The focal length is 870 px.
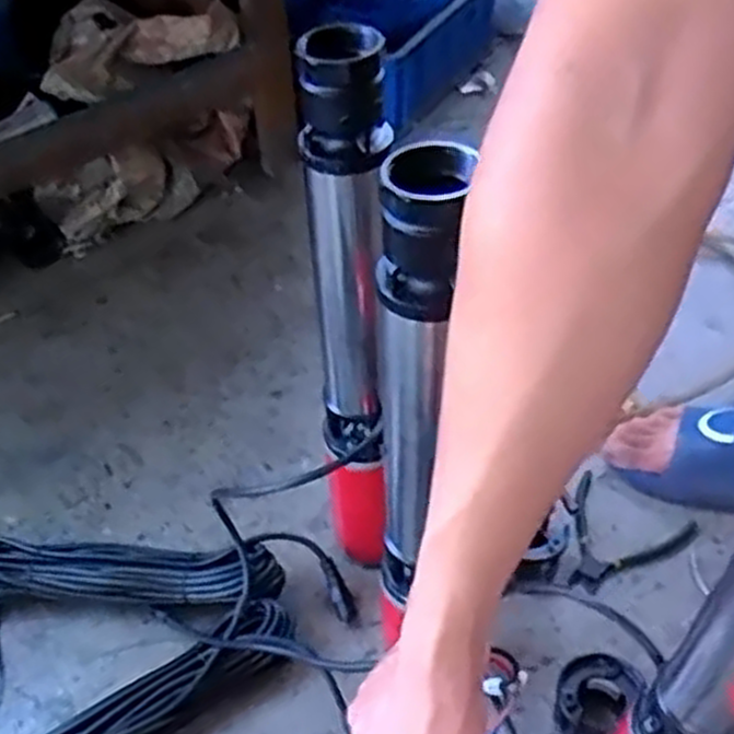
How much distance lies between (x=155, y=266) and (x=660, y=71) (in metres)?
1.14

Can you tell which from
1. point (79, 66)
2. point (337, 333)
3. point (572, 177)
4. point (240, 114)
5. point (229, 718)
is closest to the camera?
point (572, 177)

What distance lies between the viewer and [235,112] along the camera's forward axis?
143.8 centimetres

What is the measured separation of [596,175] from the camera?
303 mm

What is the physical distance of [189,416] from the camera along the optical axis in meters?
1.09

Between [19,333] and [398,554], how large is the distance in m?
0.78

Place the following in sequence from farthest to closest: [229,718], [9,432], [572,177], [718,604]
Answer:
[9,432] → [229,718] → [718,604] → [572,177]

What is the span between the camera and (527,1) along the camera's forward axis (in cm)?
188.6

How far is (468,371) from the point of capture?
1.168ft

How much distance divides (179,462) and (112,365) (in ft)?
0.73

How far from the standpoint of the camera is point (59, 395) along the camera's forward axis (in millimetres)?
1124

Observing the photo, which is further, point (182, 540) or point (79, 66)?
point (79, 66)

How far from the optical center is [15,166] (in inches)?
47.26

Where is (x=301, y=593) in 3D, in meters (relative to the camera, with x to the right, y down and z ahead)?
(-0.069, 0.238, 0.895)

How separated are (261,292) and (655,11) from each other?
1.03 meters

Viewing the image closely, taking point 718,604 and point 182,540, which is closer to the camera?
point 718,604

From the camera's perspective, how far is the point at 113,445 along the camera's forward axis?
1.04 m

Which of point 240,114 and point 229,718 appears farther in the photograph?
point 240,114

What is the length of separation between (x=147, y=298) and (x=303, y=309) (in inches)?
9.26

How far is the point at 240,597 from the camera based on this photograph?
82.7 centimetres

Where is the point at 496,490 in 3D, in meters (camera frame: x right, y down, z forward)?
(0.054, 0.052, 0.366)

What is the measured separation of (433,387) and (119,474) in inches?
23.72

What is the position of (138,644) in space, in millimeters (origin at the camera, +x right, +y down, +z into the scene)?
(-233, 282, 856)
